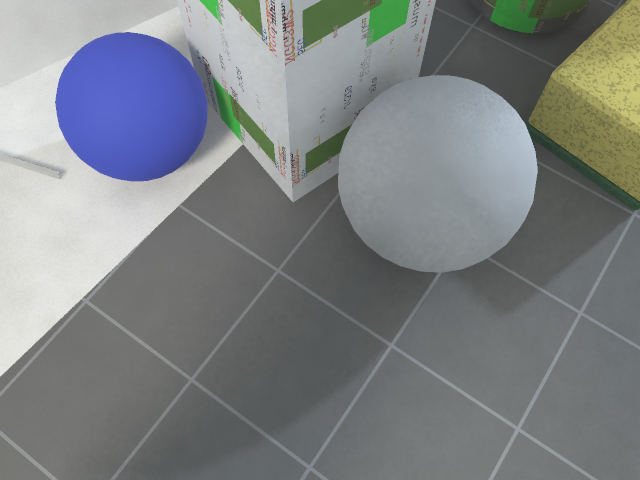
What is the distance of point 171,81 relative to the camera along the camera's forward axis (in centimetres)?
22.4

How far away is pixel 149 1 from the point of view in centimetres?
29.5

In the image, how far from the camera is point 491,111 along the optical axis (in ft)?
0.65

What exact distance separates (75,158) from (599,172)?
0.724 feet

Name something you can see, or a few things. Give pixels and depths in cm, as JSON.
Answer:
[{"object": "ball", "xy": [437, 173], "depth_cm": 19.0}]

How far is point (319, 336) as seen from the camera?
0.23 metres

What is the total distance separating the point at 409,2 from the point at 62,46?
170 millimetres

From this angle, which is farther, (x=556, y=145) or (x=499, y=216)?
(x=556, y=145)

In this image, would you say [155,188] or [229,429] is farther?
[155,188]

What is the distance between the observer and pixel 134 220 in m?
0.26

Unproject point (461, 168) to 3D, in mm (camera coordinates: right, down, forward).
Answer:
(43, -22, 190)

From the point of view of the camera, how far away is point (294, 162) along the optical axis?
233 millimetres

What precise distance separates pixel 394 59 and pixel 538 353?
0.395 ft

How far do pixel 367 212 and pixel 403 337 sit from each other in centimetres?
5.6

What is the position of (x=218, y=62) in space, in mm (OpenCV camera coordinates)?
(-38, -67, 234)

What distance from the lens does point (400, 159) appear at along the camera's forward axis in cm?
19.4

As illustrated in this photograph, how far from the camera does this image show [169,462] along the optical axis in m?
0.21

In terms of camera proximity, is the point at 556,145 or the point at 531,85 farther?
the point at 531,85
